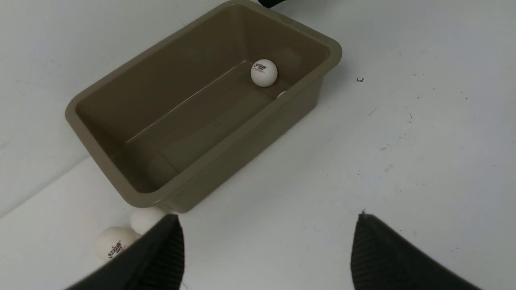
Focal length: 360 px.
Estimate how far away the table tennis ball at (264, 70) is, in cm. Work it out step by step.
Actual size: about 4.1 cm
Edges: (264, 59), (264, 86)
Size in pixels = 86 - 59 = 27 px
Distance from the camera = focal length * actual size / size in pixels = 360 * 4.1 / 27 = 54.7 cm
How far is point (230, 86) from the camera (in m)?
0.58
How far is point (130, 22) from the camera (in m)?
0.48
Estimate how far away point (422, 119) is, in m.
0.49
